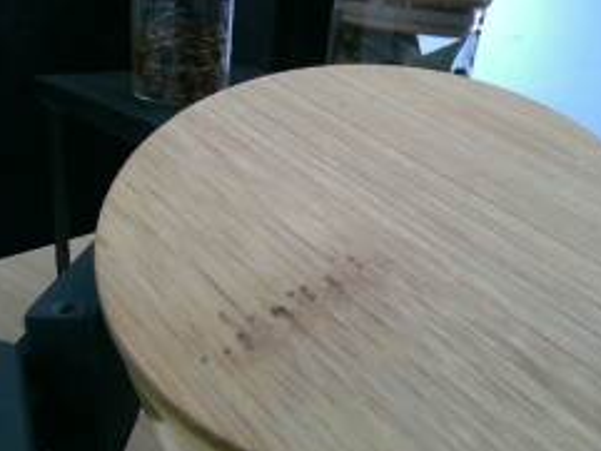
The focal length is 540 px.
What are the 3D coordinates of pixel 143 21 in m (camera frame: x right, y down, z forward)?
(-0.097, -0.127, 0.332)

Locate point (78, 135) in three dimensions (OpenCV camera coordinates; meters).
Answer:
(-0.549, -0.223, 1.338)

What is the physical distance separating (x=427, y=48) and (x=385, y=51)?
1.7 cm

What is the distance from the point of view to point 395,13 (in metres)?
0.206

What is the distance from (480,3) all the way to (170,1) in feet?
0.637

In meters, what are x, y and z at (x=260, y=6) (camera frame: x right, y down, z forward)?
(-0.118, -0.654, 1.597)

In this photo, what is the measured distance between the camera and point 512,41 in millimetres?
1664

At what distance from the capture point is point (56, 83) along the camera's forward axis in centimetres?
36.6

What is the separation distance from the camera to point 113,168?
144.1 centimetres

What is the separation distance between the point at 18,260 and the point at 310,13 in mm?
1286

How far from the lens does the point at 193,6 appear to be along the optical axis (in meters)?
0.327

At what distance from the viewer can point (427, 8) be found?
20.3 cm

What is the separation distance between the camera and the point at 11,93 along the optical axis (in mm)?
1205

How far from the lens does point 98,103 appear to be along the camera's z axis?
0.333 metres

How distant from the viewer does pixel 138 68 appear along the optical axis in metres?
0.346
